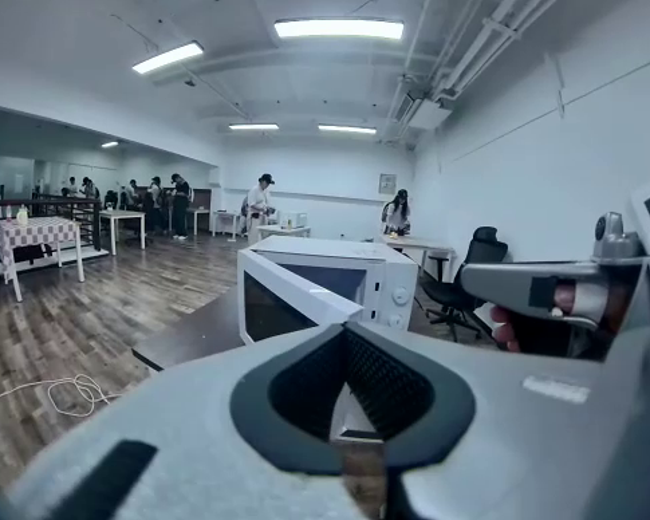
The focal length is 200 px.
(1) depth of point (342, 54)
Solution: 2.00 m
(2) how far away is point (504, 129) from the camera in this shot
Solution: 1.40 m
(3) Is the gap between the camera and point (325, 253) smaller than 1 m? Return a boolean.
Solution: True
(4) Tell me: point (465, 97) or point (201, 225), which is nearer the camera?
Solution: Point (465, 97)
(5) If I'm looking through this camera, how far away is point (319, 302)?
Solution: 0.25 m
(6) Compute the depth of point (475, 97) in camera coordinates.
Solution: 1.76 m
